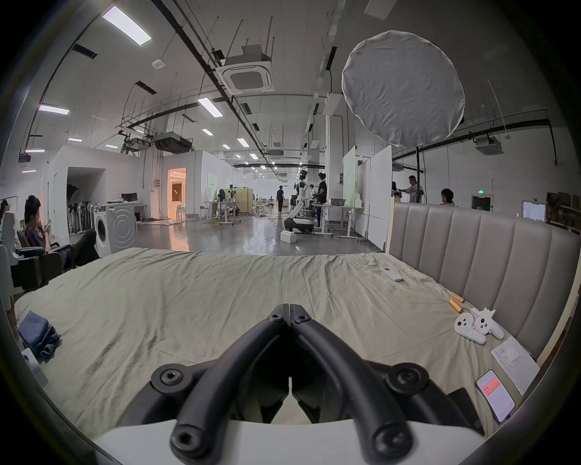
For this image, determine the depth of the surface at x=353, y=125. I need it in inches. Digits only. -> 211.3
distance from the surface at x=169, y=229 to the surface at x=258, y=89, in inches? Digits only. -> 185.3
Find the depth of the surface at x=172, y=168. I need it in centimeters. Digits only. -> 604.8
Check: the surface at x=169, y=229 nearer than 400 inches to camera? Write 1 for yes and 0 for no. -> 1
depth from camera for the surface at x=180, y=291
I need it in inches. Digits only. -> 21.2
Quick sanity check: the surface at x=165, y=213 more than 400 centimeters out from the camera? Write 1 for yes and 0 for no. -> 1
